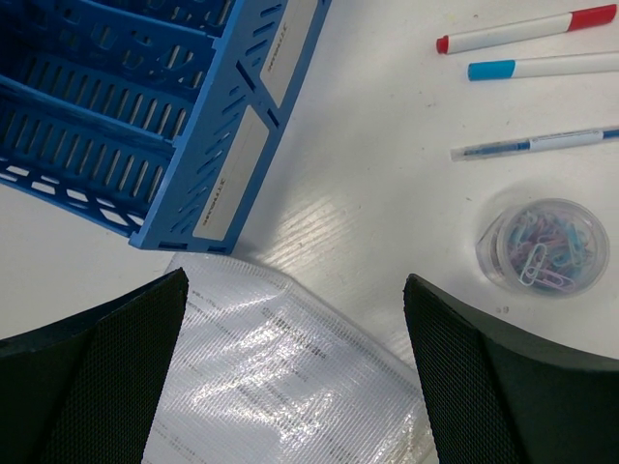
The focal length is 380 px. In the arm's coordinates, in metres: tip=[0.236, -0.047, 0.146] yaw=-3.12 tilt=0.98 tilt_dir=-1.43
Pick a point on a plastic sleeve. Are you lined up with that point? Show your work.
Plastic sleeve: pixel (280, 387)
Spot straight below the gripper: (332, 273)
Error right in the image: about -0.038 m
Error up in the image: about -0.086 m
Image right, in the arm's axes = (cos(yaw), sin(yaw)) = (cos(-3.12), sin(-3.12)) = (-1.000, -0.022)
Image up, in the arm's axes = (-sin(yaw), cos(yaw)) = (0.022, -1.000)
Move = error right * image right + error up * image up = -0.038 * (-1.000, -0.022) + (-0.086) * (0.022, -1.000) = (0.036, 0.087) m
Target = tip + move = (0.236, -0.047) + (0.036, 0.087) = (0.272, 0.040) m
Length of the move = sqrt(0.036^2 + 0.087^2) = 0.094 m
Lined up (within 0.02 m)? 0.094 >= 0.02, so no
